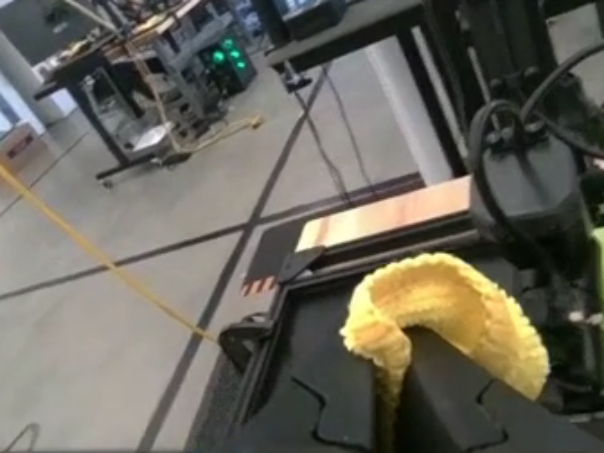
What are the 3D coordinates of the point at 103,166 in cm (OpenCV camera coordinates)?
(-177.3, -53.7, 527.5)

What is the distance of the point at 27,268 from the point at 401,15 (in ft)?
12.233

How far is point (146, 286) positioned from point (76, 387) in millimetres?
676

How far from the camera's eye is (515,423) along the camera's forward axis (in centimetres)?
6.2

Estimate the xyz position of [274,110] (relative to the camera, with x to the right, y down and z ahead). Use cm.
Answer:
(-21.0, -88.6, 448.2)

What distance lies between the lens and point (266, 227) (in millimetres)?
3025

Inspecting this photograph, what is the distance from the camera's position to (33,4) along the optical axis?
169.71 inches

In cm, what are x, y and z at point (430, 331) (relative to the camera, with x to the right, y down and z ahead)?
(2.0, 1.7, 9.2)

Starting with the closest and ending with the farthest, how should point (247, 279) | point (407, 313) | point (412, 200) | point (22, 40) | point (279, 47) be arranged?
point (407, 313) < point (412, 200) < point (279, 47) < point (247, 279) < point (22, 40)

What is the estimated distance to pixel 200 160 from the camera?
4.347 m

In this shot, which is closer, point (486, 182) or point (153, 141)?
point (486, 182)

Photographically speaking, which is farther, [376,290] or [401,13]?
[401,13]

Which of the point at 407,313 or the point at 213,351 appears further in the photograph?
the point at 213,351

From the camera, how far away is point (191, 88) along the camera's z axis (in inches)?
199.66

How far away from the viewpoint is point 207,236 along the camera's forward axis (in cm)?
327.9

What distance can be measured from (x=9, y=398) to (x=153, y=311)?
797 millimetres

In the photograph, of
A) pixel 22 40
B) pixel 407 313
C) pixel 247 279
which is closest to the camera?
pixel 407 313

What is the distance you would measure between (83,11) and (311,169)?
236.7 cm

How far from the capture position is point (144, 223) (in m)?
3.827

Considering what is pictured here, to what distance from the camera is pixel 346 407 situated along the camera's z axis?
6.7 centimetres

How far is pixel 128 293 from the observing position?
3139 millimetres

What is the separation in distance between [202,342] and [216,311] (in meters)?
0.202

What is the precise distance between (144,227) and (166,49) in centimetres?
192.2
